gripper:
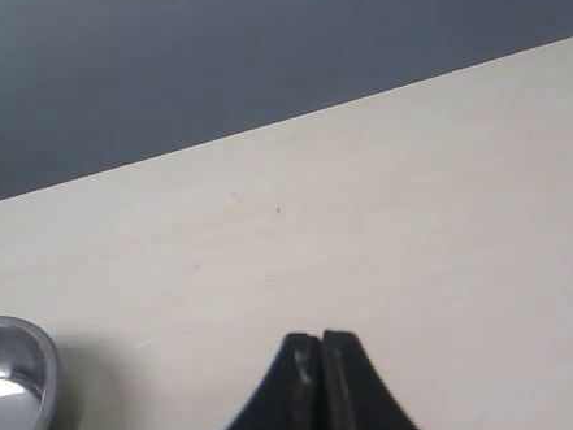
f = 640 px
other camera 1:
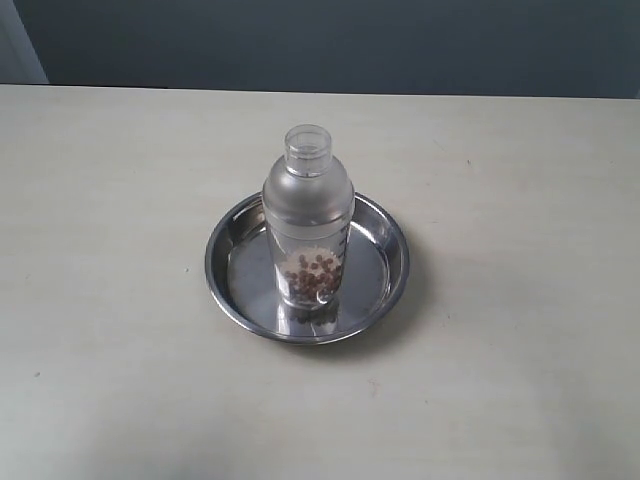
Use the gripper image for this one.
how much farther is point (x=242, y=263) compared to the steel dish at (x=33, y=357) 0.063 m
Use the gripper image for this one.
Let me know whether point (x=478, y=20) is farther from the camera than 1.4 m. no
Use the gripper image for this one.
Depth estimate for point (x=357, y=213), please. 0.460 m
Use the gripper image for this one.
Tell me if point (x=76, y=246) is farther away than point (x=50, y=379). yes
